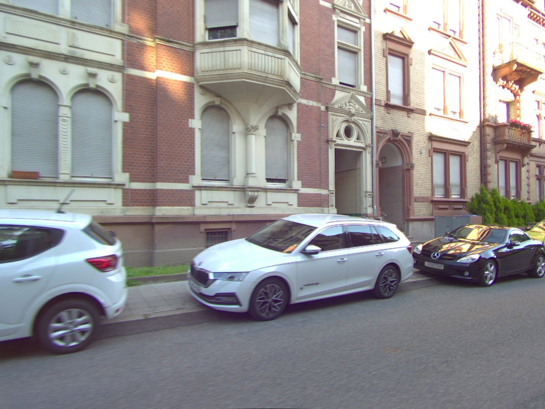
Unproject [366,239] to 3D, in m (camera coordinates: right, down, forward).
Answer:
(1.74, 0.62, 6.21)

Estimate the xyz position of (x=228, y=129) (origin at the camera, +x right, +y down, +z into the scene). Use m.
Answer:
(-1.34, -2.20, 10.27)

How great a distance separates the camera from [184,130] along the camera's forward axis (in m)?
9.38

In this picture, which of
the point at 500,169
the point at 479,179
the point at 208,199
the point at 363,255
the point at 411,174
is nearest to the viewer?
the point at 363,255

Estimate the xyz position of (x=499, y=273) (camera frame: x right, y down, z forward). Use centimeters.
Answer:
(603, 177, 894)

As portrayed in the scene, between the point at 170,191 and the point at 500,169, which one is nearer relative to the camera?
the point at 170,191

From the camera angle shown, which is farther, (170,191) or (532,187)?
(532,187)

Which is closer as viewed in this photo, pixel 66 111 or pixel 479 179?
pixel 66 111

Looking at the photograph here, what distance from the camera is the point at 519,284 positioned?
7398 mm

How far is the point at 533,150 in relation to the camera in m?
20.7

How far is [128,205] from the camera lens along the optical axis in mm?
8795

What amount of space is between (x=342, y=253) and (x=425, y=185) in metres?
11.2

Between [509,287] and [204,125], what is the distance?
8525 millimetres

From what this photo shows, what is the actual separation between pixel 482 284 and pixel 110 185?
918 centimetres

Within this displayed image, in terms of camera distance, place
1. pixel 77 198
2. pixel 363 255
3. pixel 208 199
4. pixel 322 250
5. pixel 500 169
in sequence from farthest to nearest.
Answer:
pixel 500 169
pixel 208 199
pixel 77 198
pixel 363 255
pixel 322 250

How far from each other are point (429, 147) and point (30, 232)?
15.5 metres

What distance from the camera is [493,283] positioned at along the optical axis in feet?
24.8

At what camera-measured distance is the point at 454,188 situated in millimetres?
16675

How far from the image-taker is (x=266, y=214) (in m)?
10.5

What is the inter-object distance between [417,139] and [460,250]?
28.1 ft

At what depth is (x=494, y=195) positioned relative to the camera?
1564 cm

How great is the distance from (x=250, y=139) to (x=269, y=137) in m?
0.98

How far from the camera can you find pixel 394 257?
6526mm
